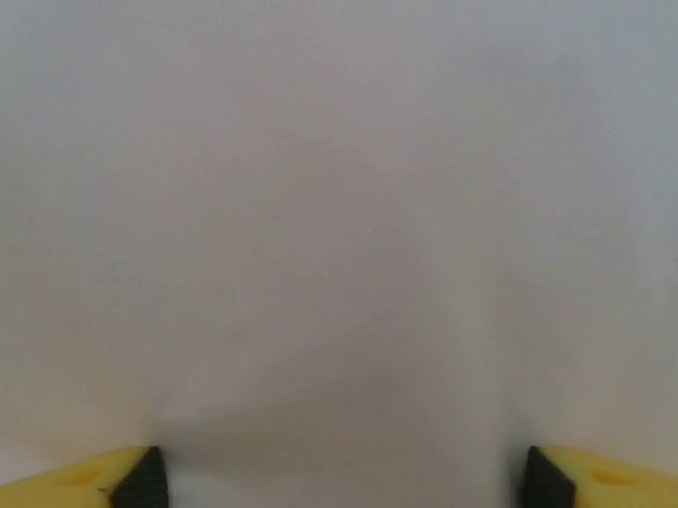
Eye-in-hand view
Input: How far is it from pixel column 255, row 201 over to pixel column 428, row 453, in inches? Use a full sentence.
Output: A string stretched from pixel column 255, row 201 to pixel column 428, row 453 would measure 1.8 inches.
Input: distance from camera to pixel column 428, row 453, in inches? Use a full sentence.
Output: The distance between the lens and pixel column 428, row 453 is 3.4 inches.
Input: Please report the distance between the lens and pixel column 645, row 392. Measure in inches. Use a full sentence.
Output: Along the camera's viewing axis, pixel column 645, row 392 is 3.4 inches out.
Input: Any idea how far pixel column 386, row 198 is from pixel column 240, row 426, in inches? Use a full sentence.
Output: Between pixel column 386, row 198 and pixel column 240, row 426, the distance is 1.6 inches.
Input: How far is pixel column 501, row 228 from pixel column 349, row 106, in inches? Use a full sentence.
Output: Pixel column 501, row 228 and pixel column 349, row 106 sit about 1.1 inches from each other.
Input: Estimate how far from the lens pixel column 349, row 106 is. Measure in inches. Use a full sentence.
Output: The estimated depth of pixel column 349, row 106 from the camera is 3.4 inches.
